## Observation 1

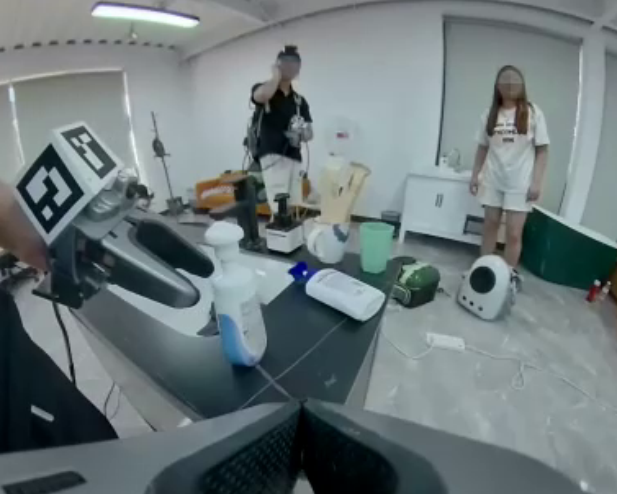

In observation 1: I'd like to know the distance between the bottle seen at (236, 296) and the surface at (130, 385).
~1.7ft

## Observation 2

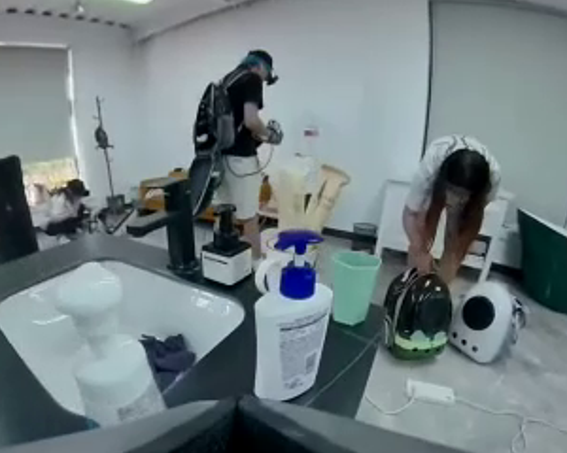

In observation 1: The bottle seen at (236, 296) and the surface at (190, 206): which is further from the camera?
Farther: the surface at (190, 206)

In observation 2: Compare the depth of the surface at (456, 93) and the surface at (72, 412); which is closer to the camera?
I'd say the surface at (72, 412).

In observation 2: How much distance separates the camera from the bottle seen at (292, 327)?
Estimated at 0.8ft.

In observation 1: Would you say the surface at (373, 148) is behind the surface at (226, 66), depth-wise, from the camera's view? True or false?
false

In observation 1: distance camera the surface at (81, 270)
0.6ft or so.

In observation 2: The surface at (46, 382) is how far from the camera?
I'd estimate 1.0ft.

